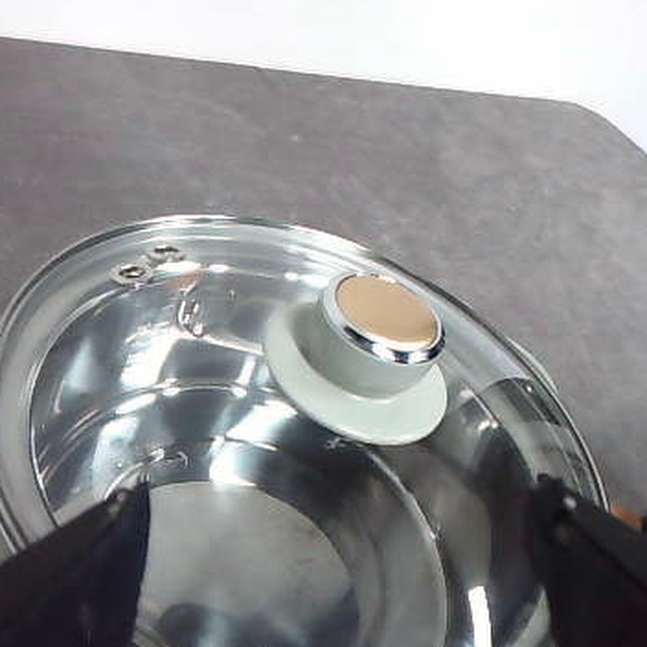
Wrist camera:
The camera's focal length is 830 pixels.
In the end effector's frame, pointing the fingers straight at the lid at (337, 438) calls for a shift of 0.001 meters to the left and 0.063 meters down.
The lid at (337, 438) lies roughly 0.158 meters from the fingertips.
